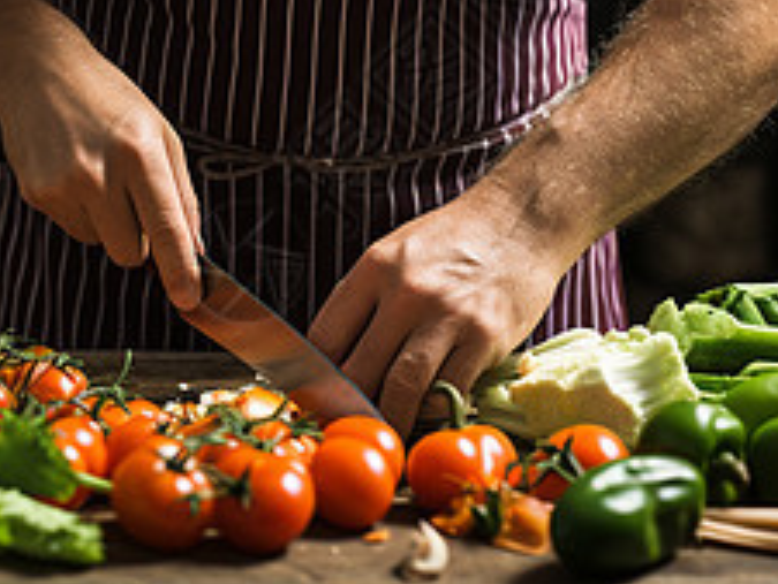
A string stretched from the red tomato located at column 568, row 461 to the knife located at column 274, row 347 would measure 0.23 m.
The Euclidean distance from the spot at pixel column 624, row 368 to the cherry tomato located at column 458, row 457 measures 0.16 m.
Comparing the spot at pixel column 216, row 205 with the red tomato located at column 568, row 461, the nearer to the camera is the red tomato located at column 568, row 461.
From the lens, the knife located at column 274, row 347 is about 2.03 m away.
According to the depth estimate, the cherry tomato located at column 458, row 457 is 1.90 m from the camera.
